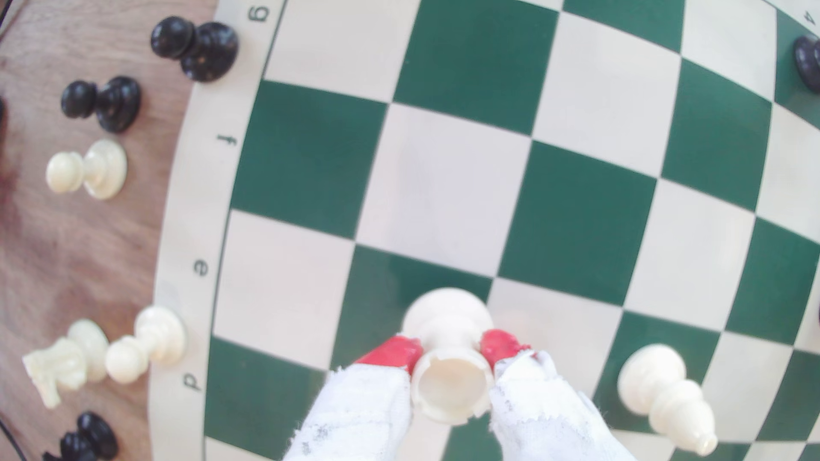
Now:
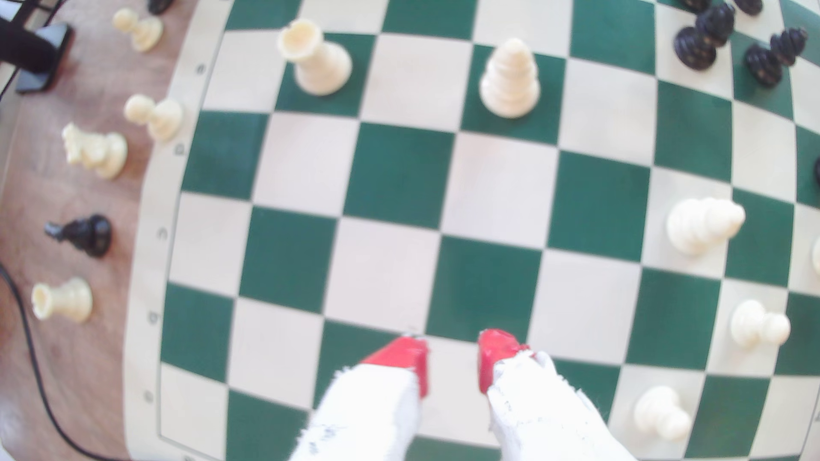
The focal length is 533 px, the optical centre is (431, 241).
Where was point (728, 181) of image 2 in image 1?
[803, 441]
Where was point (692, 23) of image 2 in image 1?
out of view
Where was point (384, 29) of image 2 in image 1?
[504, 272]
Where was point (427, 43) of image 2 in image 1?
[565, 306]
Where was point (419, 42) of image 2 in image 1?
[553, 303]
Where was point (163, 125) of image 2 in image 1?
[163, 358]
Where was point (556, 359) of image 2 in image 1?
out of view
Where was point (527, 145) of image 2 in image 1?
[649, 440]
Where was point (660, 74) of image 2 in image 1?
[797, 344]
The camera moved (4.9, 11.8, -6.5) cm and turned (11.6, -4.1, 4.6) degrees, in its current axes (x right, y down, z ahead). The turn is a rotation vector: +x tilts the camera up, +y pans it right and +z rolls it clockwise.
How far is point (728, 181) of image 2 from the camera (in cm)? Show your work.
Match in image 1: (803, 441)
Lens distortion: too large to triangulate
Depth by eye ≈ 17.7 cm
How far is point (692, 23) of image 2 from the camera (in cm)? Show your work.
Match in image 1: out of view, so can't triangulate
Depth by eye ≈ 18.2 cm
